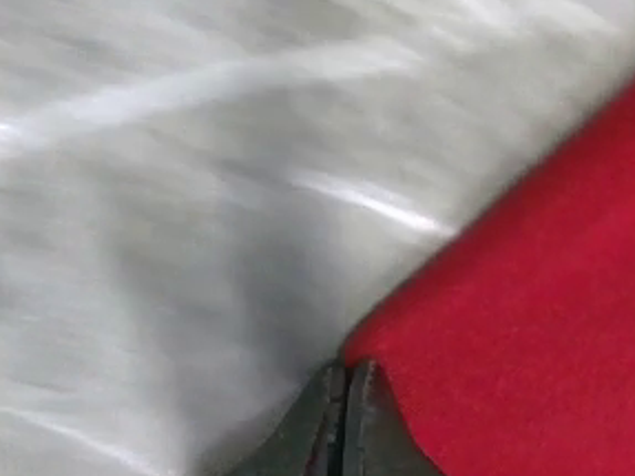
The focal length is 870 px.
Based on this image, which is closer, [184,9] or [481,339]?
[184,9]

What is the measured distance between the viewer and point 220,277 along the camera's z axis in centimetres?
13.8

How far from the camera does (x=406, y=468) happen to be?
0.312ft

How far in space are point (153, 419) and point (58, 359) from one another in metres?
0.02

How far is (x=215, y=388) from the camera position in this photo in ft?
0.49

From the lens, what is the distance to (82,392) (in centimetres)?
14.7

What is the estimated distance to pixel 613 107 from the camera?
12.9 cm

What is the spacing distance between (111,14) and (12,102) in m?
0.02

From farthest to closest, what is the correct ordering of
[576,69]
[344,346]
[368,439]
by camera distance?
[344,346] → [576,69] → [368,439]

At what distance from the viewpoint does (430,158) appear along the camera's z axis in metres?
0.13

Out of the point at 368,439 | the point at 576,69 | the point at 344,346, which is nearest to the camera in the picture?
the point at 368,439

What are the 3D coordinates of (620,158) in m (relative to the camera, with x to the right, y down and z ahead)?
(0.046, -0.012, 0.131)

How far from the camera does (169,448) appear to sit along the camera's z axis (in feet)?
0.51

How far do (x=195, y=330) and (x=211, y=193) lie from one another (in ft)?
0.08

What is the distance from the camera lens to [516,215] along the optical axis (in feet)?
0.45

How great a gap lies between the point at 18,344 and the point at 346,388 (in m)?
0.05

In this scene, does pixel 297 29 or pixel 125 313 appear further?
pixel 125 313

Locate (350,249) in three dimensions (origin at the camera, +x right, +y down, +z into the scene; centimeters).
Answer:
(0.5, 0.2, 13.8)

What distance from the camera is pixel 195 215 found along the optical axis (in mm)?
132

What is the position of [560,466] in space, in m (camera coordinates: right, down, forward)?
(0.046, 0.043, 0.161)

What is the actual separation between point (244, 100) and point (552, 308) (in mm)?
62

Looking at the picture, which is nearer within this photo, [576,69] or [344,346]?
[576,69]

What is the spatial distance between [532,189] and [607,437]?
0.06 metres
